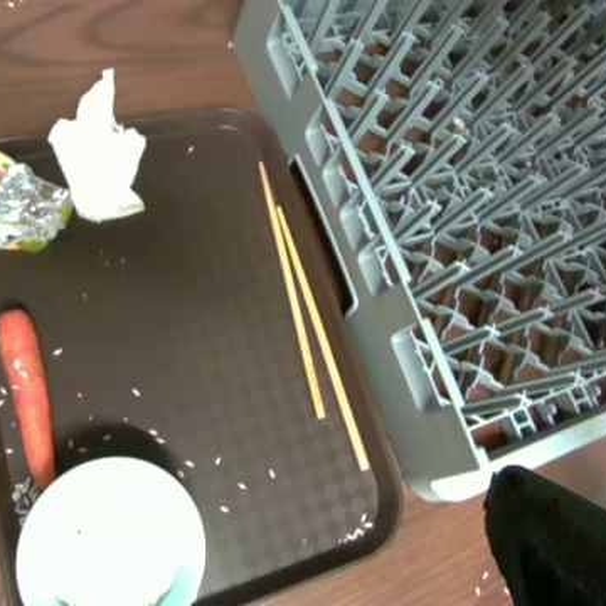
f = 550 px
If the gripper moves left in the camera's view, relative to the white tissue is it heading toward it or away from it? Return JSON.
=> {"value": "toward it"}
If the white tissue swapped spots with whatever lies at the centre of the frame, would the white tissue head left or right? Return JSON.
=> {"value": "right"}
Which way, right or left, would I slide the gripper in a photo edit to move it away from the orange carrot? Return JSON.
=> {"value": "right"}
